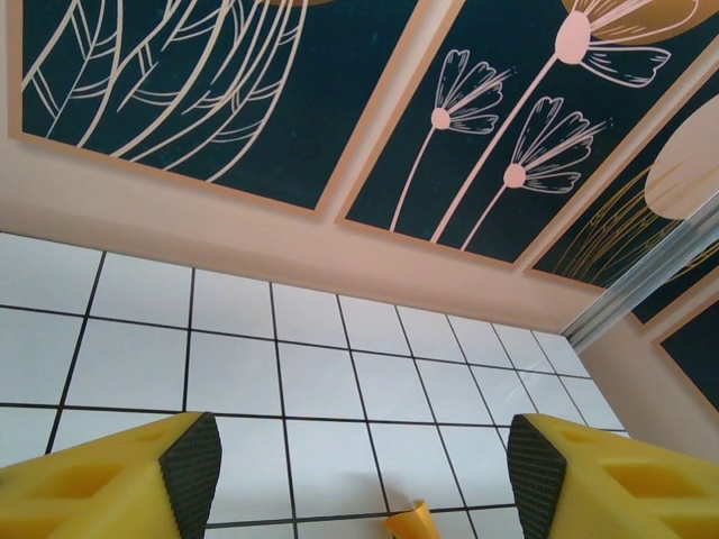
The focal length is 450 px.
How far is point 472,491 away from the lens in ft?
1.647

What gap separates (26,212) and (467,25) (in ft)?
1.656

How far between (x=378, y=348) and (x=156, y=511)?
538mm

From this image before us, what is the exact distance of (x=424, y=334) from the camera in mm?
669

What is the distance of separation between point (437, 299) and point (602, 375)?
1.287ft

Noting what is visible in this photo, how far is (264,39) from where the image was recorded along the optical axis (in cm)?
41.4

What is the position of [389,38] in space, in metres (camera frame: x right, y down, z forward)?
(0.032, -0.231, 0.437)

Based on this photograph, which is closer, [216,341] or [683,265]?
[216,341]

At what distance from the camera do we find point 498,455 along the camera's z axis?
0.560 m

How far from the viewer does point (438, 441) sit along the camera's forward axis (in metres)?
0.532

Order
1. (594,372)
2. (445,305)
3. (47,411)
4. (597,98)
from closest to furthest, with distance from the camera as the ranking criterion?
(47,411) → (597,98) → (445,305) → (594,372)

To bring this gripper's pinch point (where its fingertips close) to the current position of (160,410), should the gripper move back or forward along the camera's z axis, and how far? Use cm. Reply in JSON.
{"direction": "forward", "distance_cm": 31.5}

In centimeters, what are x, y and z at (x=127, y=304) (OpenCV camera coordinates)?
(-24.6, 3.5, 47.2)

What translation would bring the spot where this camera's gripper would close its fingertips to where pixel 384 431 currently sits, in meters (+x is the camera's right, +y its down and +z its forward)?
(0.030, 0.149, 0.414)

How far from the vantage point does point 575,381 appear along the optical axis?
2.514 ft

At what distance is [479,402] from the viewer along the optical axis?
61.5 cm

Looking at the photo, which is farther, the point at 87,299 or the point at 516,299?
the point at 516,299

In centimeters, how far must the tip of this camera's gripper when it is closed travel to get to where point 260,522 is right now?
34.8

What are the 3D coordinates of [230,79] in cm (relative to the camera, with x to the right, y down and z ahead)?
(-12.4, -18.9, 43.2)

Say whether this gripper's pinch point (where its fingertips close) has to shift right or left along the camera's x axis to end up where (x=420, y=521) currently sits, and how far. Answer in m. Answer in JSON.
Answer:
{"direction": "right", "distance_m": 0.058}

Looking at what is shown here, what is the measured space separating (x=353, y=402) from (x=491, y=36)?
425mm

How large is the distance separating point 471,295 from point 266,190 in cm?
39.9

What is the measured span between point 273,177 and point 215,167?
0.065 metres

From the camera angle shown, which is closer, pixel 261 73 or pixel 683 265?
pixel 261 73

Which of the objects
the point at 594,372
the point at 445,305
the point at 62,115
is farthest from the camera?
the point at 594,372

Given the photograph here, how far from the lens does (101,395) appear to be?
39.4cm

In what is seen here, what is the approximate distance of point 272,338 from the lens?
20.88 inches
